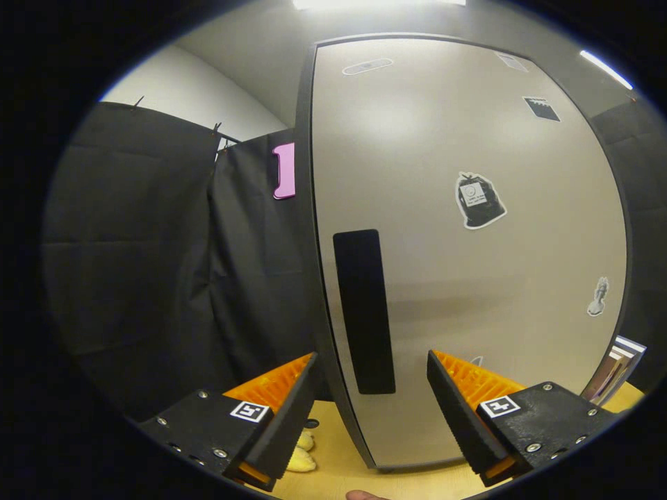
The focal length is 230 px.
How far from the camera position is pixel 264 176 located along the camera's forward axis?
1120 mm

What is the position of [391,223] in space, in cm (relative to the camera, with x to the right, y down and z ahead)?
(4.5, -2.5, 17.5)

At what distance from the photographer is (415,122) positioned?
0.17m

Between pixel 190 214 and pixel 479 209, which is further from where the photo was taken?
pixel 190 214

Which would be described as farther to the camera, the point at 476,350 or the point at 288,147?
the point at 288,147

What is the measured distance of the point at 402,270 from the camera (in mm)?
172

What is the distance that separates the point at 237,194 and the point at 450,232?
117.6 centimetres

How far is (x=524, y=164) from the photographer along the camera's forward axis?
0.14 meters

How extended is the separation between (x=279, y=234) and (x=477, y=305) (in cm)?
95.2

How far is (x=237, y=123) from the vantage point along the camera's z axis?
1704mm

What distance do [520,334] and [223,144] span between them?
1791mm

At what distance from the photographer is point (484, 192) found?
0.15 meters

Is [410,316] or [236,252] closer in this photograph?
[410,316]

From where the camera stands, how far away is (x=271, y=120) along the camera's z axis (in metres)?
2.23

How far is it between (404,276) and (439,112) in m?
0.18

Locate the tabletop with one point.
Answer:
(342, 464)

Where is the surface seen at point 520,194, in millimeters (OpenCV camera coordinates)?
(160, -61, 146)

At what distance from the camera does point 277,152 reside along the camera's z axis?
1.14m
